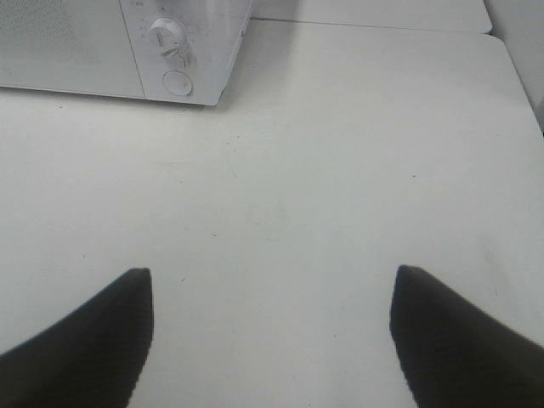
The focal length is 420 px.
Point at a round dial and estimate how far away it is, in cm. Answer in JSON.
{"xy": [167, 33], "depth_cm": 44.0}
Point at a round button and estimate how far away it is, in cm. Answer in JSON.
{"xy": [178, 84], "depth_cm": 50.7}
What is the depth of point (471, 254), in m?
0.41
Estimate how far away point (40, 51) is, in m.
0.50
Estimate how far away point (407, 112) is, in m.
0.55
